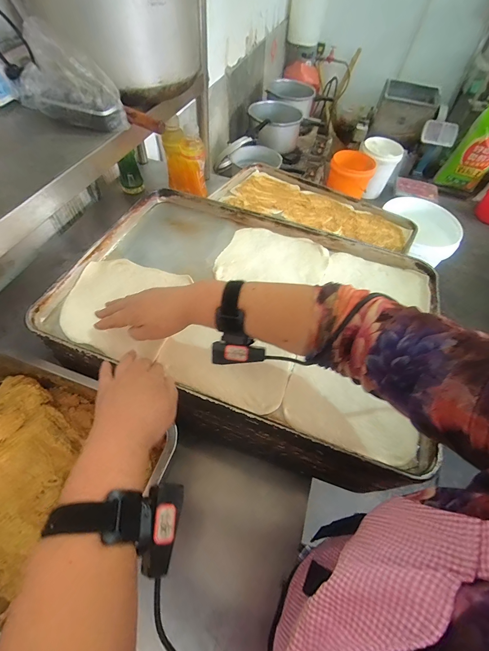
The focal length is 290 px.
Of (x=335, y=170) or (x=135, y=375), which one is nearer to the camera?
(x=135, y=375)

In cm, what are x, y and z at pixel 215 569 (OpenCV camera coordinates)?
(-6.9, 57.9, 69.1)

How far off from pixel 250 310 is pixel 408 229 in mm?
814

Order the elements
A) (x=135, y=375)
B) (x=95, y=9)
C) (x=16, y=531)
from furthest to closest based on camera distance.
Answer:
(x=95, y=9) > (x=16, y=531) > (x=135, y=375)

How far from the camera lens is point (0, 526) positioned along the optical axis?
370 millimetres

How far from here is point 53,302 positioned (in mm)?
464

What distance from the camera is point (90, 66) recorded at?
1.626ft

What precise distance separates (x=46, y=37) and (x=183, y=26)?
0.256 metres

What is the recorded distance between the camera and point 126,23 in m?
0.514

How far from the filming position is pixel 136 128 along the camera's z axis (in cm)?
57.4

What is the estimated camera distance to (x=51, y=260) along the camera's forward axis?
77.9 cm

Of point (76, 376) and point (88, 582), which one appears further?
point (76, 376)

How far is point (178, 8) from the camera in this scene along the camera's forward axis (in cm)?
54.2

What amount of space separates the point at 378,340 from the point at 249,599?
75.7 cm

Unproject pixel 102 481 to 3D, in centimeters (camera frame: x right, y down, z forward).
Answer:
(-11.4, 12.6, 23.5)

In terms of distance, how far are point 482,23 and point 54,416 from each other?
8.704 feet

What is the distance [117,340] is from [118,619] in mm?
326

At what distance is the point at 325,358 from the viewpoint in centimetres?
32.8

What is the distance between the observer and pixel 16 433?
1.358 ft

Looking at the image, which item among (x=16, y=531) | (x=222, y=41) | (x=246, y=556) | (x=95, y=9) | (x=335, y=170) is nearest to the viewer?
(x=16, y=531)

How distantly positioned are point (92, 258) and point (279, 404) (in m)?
0.408

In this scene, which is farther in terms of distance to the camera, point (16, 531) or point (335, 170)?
point (335, 170)

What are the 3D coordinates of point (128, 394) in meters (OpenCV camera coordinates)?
(-0.119, 0.071, 0.300)
